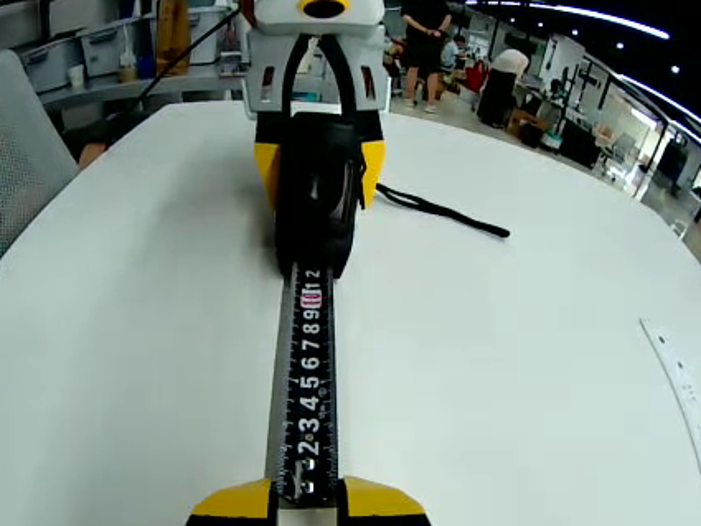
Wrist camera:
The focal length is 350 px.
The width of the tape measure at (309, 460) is 2.5 cm.
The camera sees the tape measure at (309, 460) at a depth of 12.9 cm.
